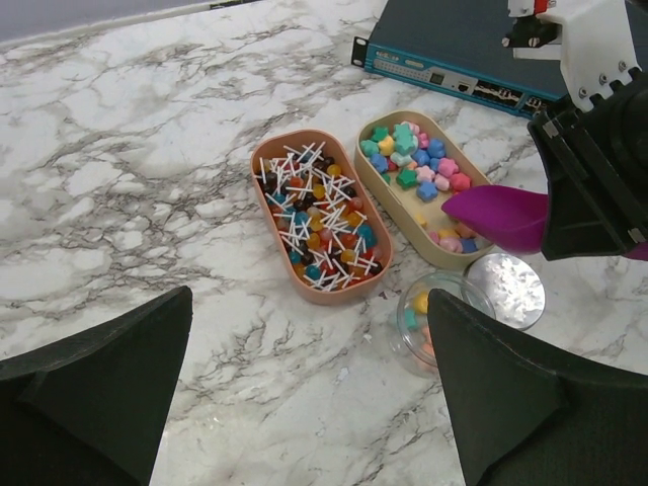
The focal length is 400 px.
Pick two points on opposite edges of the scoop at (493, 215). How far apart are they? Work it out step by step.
Actual size ≈ 5.1 cm
Edge pixels: (488, 239), (500, 186)
Apparent size = √((500 − 488)² + (239 − 186)²) = 54 px
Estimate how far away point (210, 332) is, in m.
0.376
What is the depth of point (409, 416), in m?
0.354
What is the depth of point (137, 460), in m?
0.106
